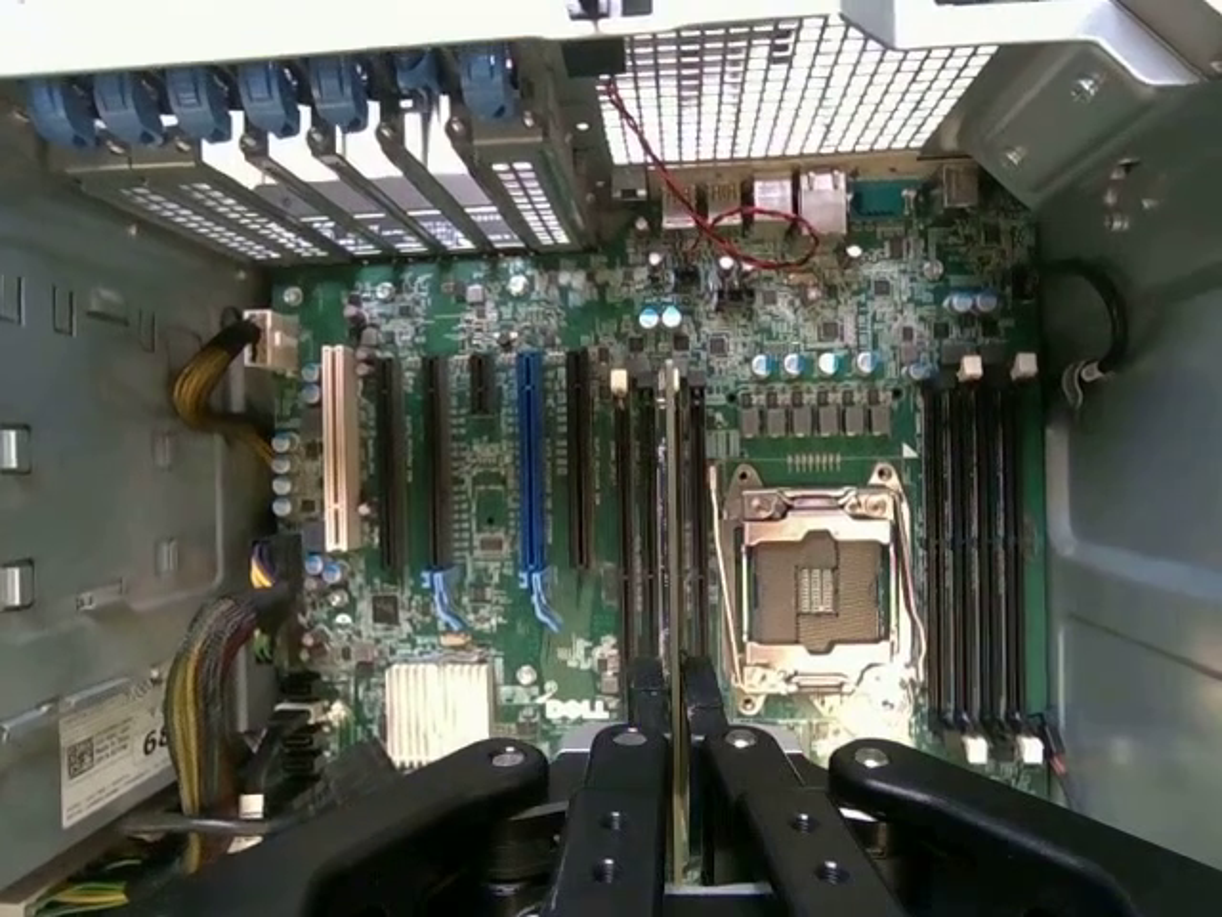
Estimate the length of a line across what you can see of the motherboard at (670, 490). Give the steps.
Physical span: about 31.6 cm
Edges: (276, 498), (1042, 483)
Span in pixels = sqrt((1042 - 276)^2 + (498 - 483)^2) = 766 px
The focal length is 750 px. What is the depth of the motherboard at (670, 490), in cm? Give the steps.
Depth = focal length * physical span / span in pixels = 750 * 31.6 / 766 = 30.9 cm
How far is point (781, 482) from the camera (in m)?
0.31
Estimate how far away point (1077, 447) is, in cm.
28.1
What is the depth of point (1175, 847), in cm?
21.9
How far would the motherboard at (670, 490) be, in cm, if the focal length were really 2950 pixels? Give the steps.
Depth = focal length * physical span / span in pixels = 2950 * 31.6 / 766 = 121.7 cm
